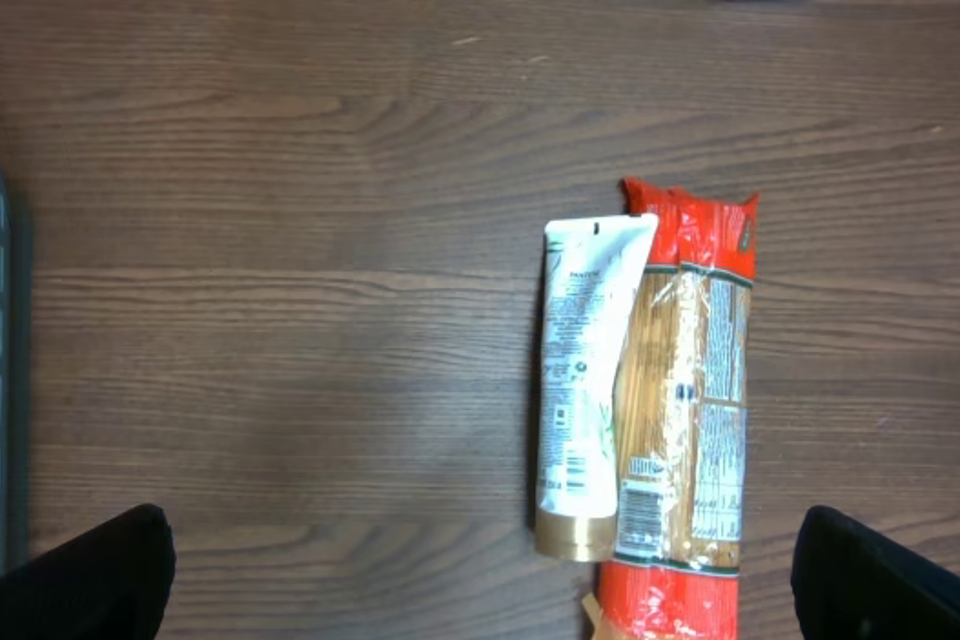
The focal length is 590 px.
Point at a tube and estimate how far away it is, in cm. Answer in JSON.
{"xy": [598, 247], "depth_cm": 37.3}
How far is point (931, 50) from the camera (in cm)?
45.1
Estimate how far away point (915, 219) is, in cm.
43.1
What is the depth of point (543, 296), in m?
0.400
